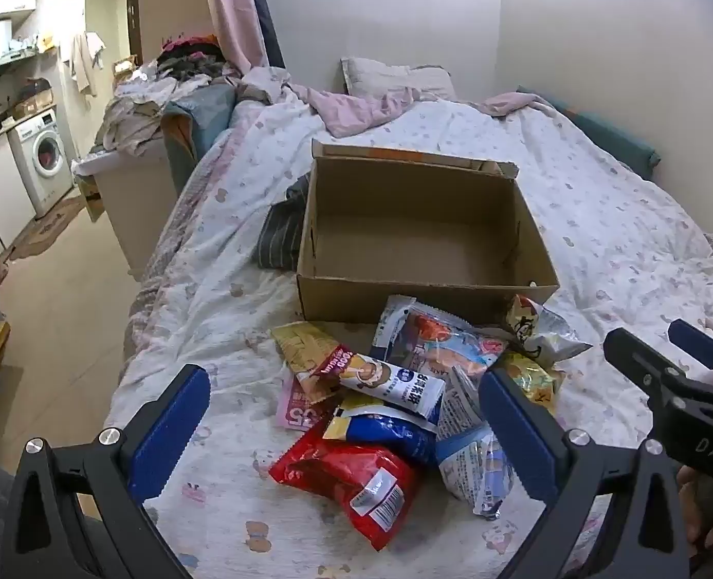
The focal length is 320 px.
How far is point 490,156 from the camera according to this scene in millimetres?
752

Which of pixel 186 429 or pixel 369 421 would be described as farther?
pixel 369 421

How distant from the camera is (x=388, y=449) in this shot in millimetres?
210

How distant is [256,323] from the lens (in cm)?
33.9

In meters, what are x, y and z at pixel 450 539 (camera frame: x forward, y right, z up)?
(0.177, 0.073, -0.189)

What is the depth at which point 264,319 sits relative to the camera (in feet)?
1.129

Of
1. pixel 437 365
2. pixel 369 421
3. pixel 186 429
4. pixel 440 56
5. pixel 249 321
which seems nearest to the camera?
pixel 186 429

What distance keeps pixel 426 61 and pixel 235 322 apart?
1.839 metres

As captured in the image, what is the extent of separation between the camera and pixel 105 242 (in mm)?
1282

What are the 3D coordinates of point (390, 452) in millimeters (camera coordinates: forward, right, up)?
(207, 25, -118)

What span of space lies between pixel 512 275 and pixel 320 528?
1.242 feet

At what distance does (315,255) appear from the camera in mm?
418

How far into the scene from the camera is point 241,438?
24.9cm

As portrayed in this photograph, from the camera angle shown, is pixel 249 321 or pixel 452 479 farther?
pixel 249 321

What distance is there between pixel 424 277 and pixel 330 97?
32.69 inches

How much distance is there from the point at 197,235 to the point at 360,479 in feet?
1.325

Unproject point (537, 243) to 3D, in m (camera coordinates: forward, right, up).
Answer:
(0.339, 0.222, 0.054)

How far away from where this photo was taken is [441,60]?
4.797 feet

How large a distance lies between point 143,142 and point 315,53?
1.200 metres

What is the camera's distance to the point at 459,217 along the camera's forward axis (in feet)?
1.498

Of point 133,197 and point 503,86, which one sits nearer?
point 133,197

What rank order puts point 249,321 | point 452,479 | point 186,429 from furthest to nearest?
1. point 249,321
2. point 452,479
3. point 186,429

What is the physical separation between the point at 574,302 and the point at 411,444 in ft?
1.191
